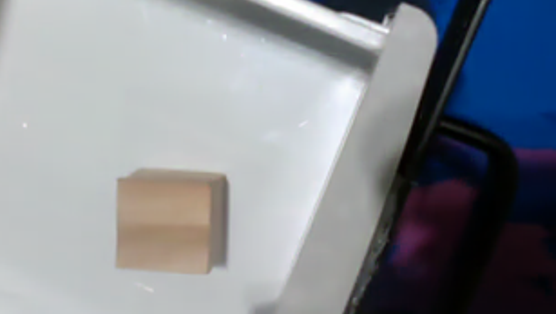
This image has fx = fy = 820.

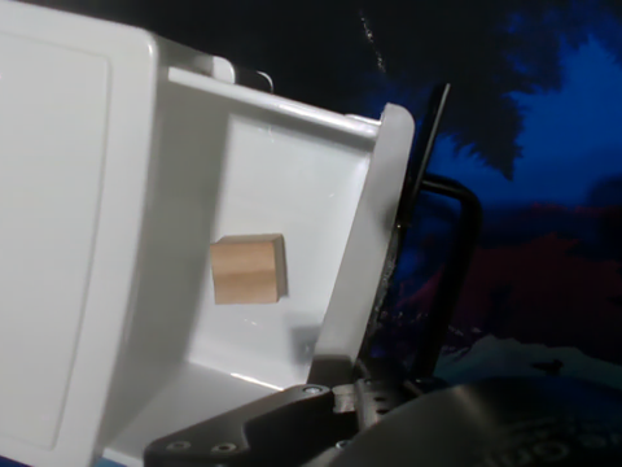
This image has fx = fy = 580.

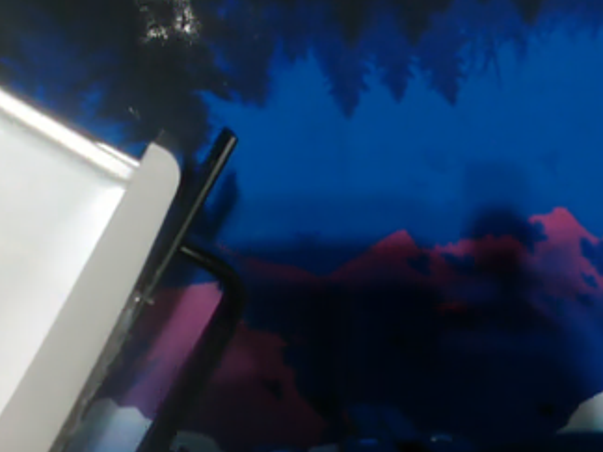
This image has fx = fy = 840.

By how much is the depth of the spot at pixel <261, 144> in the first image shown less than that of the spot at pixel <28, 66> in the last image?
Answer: 7.9 cm
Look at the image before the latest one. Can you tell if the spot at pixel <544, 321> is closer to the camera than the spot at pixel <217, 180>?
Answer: No
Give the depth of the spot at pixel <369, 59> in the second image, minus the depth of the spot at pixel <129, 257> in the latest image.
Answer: 16.3 cm
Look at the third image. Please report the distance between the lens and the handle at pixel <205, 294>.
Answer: Around 40.4 cm
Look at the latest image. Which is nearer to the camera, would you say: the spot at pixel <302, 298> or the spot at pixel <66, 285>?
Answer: The spot at pixel <66, 285>
